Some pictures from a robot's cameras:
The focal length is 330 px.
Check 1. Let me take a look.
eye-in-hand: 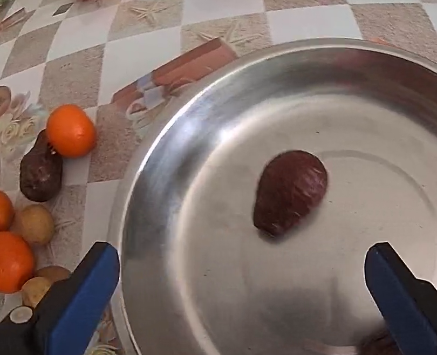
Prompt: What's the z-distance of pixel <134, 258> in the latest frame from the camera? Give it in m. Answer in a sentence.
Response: Pixel <134, 258> in the latest frame has a depth from the camera of 0.159 meters.

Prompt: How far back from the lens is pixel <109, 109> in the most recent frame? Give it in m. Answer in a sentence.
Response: Pixel <109, 109> in the most recent frame appears at a camera distance of 0.233 meters.

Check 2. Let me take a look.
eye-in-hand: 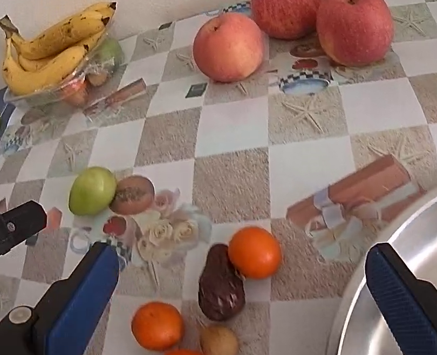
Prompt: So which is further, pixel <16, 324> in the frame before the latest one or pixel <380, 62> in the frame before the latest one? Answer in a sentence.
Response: Between pixel <16, 324> in the frame before the latest one and pixel <380, 62> in the frame before the latest one, the more distant from the lens is pixel <380, 62> in the frame before the latest one.

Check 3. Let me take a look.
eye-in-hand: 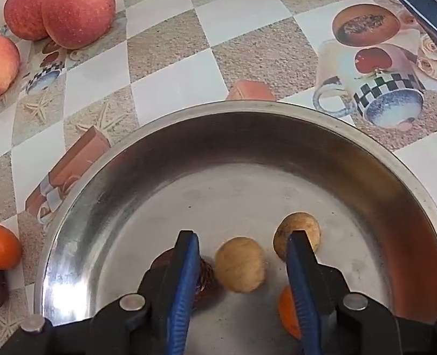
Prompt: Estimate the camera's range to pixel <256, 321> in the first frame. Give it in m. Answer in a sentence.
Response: Pixel <256, 321> in the first frame sits 0.160 meters from the camera.

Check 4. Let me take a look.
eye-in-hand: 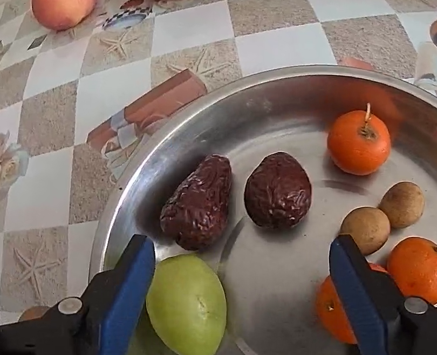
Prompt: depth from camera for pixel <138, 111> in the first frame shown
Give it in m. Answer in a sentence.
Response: The range from the camera to pixel <138, 111> in the first frame shown is 0.227 meters.

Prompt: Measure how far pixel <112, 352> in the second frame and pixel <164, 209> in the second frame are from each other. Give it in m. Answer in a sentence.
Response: A string stretched from pixel <112, 352> in the second frame to pixel <164, 209> in the second frame would measure 0.133 meters.

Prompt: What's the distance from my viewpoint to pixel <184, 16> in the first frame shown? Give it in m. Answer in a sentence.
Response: The depth at pixel <184, 16> in the first frame shown is 0.251 meters.

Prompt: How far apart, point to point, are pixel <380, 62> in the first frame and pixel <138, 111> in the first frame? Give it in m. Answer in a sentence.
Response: Measured in 3D, the distance from pixel <380, 62> in the first frame to pixel <138, 111> in the first frame is 0.166 meters.

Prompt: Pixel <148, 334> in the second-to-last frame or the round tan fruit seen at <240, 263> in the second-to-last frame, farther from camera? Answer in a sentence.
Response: Comparing how far pixel <148, 334> in the second-to-last frame and the round tan fruit seen at <240, 263> in the second-to-last frame are from the camera, the farther is the round tan fruit seen at <240, 263> in the second-to-last frame.

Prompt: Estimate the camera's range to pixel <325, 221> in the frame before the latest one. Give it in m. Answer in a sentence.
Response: Pixel <325, 221> in the frame before the latest one lies at roughly 0.181 meters from the camera.

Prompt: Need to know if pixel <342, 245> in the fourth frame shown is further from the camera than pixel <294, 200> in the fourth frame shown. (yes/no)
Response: No.

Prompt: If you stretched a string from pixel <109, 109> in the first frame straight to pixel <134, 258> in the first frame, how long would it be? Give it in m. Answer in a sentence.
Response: Measured point to point, pixel <109, 109> in the first frame and pixel <134, 258> in the first frame are 0.123 meters apart.

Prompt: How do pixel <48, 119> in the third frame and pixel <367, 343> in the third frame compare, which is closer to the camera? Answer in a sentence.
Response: Between pixel <48, 119> in the third frame and pixel <367, 343> in the third frame, the one more in the foreground is pixel <367, 343> in the third frame.

